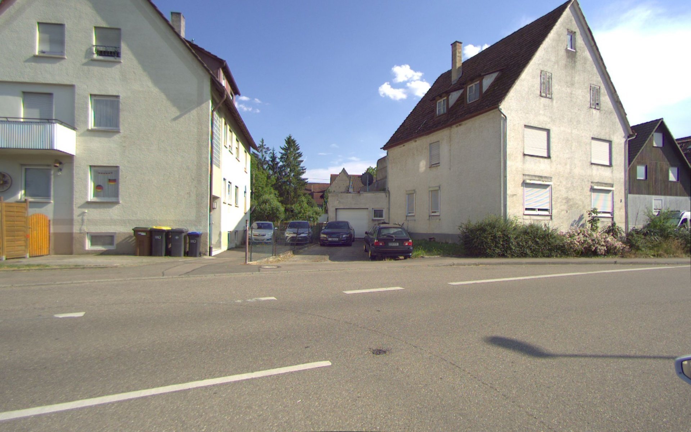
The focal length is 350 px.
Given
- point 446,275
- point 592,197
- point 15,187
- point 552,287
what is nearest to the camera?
point 552,287

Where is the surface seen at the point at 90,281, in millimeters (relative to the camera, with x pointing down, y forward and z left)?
(1353, 7951, 5789)

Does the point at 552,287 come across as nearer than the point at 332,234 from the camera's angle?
Yes

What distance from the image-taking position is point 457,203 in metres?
18.9

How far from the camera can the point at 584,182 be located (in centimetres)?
1920

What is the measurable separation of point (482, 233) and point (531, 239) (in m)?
2.40

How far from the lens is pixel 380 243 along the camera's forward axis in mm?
14451

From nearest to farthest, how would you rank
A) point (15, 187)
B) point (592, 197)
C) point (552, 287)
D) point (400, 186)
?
point (552, 287), point (15, 187), point (592, 197), point (400, 186)

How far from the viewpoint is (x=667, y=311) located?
6.03 metres

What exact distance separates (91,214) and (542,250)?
18.4 meters

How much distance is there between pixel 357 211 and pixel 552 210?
1261 cm

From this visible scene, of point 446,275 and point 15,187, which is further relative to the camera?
point 15,187

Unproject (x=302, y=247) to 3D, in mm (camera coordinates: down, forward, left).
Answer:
(1446, 18370, 2356)

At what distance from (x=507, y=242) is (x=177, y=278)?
12389 millimetres

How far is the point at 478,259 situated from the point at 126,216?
13603 millimetres

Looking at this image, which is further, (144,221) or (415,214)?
(415,214)

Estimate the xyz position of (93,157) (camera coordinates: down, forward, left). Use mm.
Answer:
(-2281, 13768, 9890)

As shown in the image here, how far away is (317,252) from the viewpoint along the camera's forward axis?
16375 millimetres

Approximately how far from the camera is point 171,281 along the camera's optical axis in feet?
26.8

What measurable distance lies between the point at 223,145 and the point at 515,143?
1418 centimetres

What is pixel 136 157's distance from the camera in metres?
14.0

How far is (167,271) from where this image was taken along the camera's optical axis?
363 inches

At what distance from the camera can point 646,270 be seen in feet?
36.0
